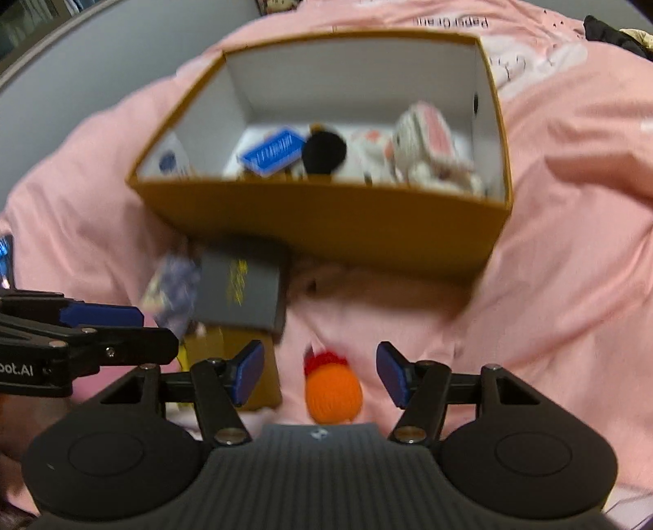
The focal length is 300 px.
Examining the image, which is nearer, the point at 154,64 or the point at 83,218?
the point at 83,218

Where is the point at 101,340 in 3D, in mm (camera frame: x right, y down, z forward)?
(-95, 29, 105)

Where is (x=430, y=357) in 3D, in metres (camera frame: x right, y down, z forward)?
(0.081, 0.062, 0.211)

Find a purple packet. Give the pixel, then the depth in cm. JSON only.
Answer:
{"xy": [174, 288], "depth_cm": 26.5}

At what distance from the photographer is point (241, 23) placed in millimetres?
1369

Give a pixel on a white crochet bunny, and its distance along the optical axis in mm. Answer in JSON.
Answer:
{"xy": [425, 143], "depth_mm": 193}

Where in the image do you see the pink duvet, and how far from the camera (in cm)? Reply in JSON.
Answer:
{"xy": [571, 245], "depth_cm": 13.9}

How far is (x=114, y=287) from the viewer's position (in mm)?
239

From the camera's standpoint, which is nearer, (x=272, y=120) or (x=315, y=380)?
(x=315, y=380)

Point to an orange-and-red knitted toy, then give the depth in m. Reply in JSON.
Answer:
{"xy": [333, 387], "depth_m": 0.202}

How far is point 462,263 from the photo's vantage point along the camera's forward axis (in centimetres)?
20.0

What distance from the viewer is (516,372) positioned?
14.7 centimetres

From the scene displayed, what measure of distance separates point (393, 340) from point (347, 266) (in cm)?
7.7

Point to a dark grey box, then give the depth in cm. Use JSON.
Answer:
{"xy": [241, 288], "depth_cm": 24.1}

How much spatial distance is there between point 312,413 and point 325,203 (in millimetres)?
146

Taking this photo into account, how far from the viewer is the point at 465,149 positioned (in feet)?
0.921

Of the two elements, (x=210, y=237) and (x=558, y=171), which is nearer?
(x=558, y=171)

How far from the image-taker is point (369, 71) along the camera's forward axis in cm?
28.1

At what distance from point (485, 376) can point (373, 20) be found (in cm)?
72.4

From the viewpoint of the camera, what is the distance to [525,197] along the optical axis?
17.3cm

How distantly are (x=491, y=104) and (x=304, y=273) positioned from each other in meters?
0.213

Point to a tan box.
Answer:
(268, 382)

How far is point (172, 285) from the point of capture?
10.50 inches
